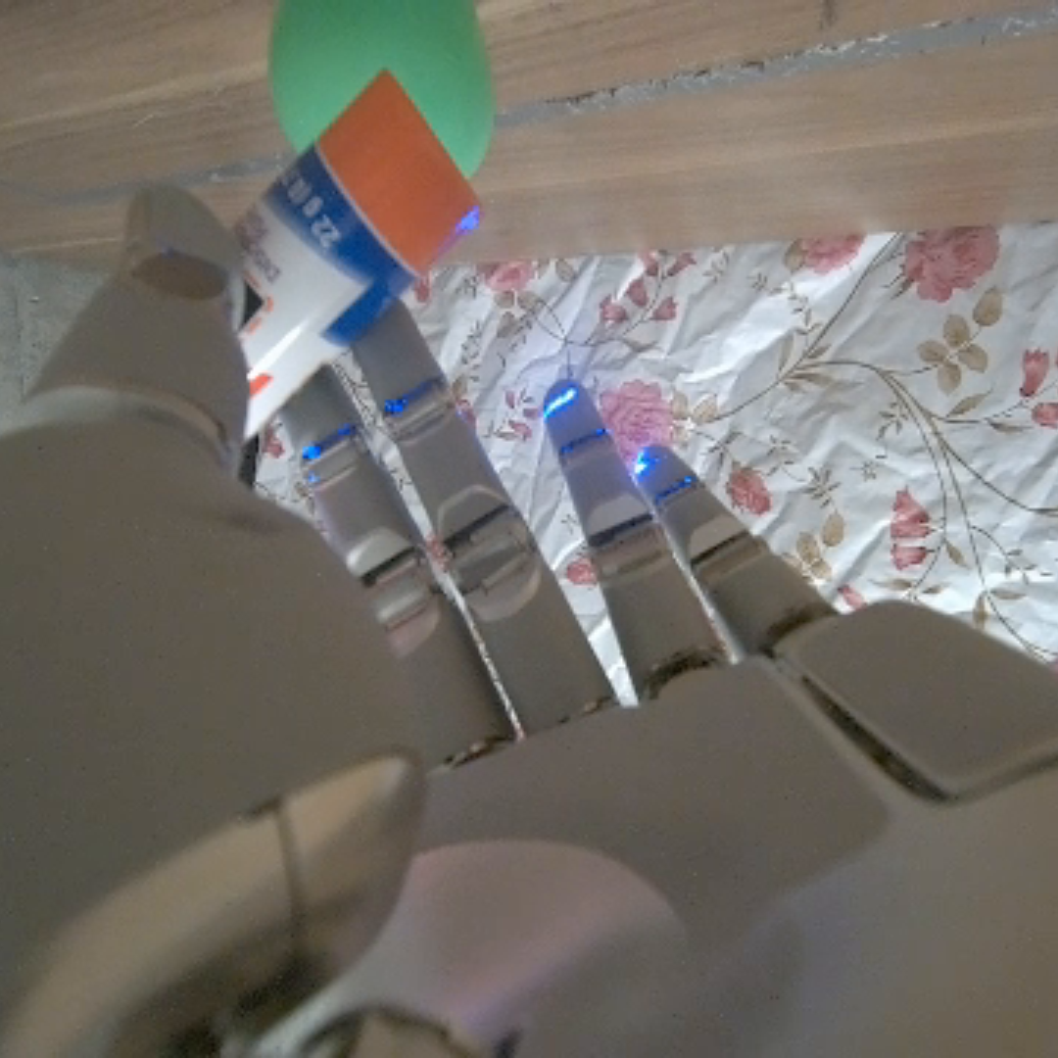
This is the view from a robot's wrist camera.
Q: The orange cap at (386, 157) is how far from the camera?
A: 11.0cm.
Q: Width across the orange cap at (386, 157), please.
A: 1.8cm.
